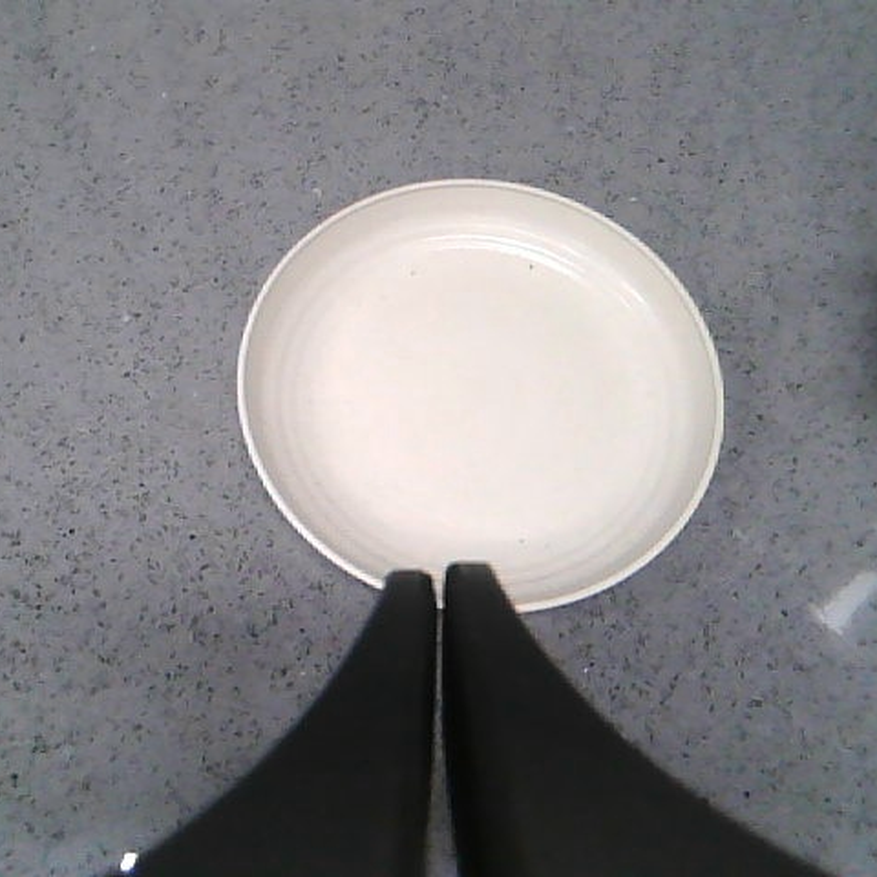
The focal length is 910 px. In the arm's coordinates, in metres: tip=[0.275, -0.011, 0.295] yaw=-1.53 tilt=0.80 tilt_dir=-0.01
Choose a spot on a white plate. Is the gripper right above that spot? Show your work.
White plate: at (479, 375)
Where the gripper would land: (390, 741)
Error right in the picture ≈ 0.034 m
Error up in the picture ≈ 0.146 m
Picture right, in the arm's axes = (cos(yaw), sin(yaw)) = (cos(-1.53), sin(-1.53)) = (0.041, -0.999)
Picture up, in the arm's axes = (-sin(yaw), cos(yaw)) = (0.999, 0.041)
Move = error right × picture right + error up × picture up = 0.034 × (0.041, -0.999) + 0.146 × (0.999, 0.041) = (0.147, -0.028) m
New position = tip + move = (0.275, -0.011) + (0.147, -0.028) = (0.422, -0.039) m
Length of the move = √(0.147² + (-0.028)²) = 0.150 m
Lined up (within 0.02 m)? 0.150 ≥ 0.02, so no
